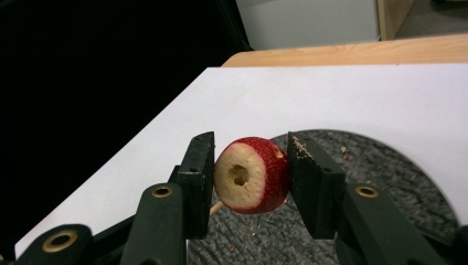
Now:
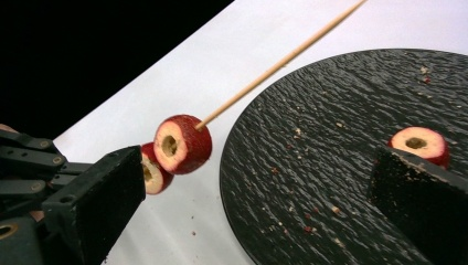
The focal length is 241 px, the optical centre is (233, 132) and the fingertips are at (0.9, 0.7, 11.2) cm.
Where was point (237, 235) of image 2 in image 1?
out of view
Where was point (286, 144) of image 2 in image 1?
[242, 221]
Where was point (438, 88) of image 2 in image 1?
[354, 164]
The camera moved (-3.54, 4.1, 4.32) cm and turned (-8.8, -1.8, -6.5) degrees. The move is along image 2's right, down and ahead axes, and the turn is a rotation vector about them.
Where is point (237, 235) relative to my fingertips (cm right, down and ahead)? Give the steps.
In image 1: out of view, so can't triangulate
Depth: about 15.4 cm
Right of the camera = (x - centre x) * depth / focal length = (237 - 233) * 15.4 / 241 = 0.3 cm
Down from the camera = (y - centre y) * depth / focal length = (235 - 132) * 15.4 / 241 = 6.6 cm
Offset = (right, down, depth) - fingertips = (0.3, 6.6, 15.4) - (0.9, 0.7, 11.2) = (-0.6, 5.9, 4.2) cm
Between the fingers? no
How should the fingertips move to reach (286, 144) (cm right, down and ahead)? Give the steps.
In image 1: (242, 221)
Lens distortion: small
With the camera's turn undone = (242, 221) rotated by (8.8, 1.8, 6.5) degrees = (241, 182)
Disparity in x = 241 - 286 = -45 px
Pixels from centre = 241 - 233 = 8 px
Depth = (focal length * move right - pixels from centre * move ahead) / disparity = (241 * (-3.54) - 8 * 4.32) / (-45) = (-853.14 - 34.56) / (-45) = -887.7 / (-45) = 19.7 cm
Right of the camera = (x - centre x) * depth / focal length = (286 - 233) * 19.7 / 241 = 4.3 cm
Down from the camera = (y - centre y) * depth / focal length = (144 - 132) * 19.7 / 241 = 1.0 cm
Offset = (right, down, depth) - fingertips = (4.3, 1.0, 19.7) - (0.9, 0.7, 11.2) = (3.4, 0.3, 8.5) cm
Between the fingers? no
